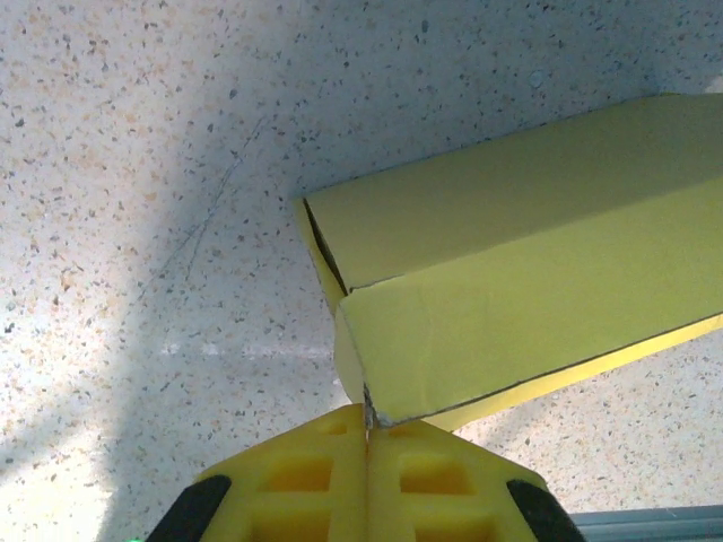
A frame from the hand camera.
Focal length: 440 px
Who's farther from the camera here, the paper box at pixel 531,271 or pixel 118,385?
Pixel 118,385 is further away.

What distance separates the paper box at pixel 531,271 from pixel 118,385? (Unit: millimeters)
They're about 219 mm apart.

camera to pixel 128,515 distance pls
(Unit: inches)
Around 10.0 in.

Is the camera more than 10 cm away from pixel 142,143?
yes

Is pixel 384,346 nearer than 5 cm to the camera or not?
no

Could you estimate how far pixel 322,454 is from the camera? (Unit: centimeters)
The depth is 7.1 cm.

